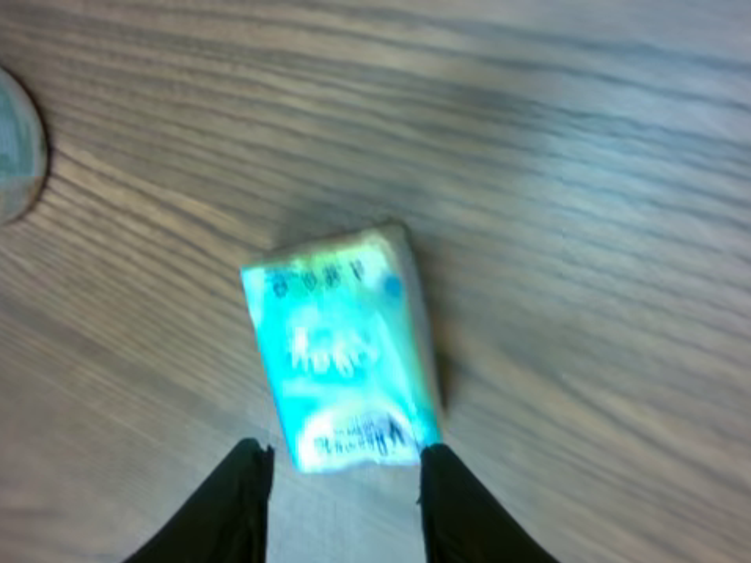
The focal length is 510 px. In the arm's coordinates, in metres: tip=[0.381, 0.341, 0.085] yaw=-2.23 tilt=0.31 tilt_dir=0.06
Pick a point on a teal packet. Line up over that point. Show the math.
Teal packet: pixel (335, 301)
Spot straight below the gripper: (398, 360)
Gap right in the image ~ -0.019 m
Gap up in the image ~ 0.017 m
Image right, in the arm's axes = (cos(yaw), sin(yaw)) = (cos(-2.23), sin(-2.23)) = (-0.612, -0.790)
Image up, in the arm's axes = (-sin(yaw), cos(yaw)) = (0.790, -0.612)
Move = gap right * image right + gap up * image up = -0.019 * (-0.612, -0.790) + 0.017 * (0.790, -0.612) = (0.025, 0.005) m
Target = tip + move = (0.381, 0.341) + (0.025, 0.005) = (0.406, 0.346) m
Distance to move = sqrt(0.025**2 + 0.005**2) = 0.025 m
Lined up before moving (within 0.02 m)? 0.025 >= 0.02, so no
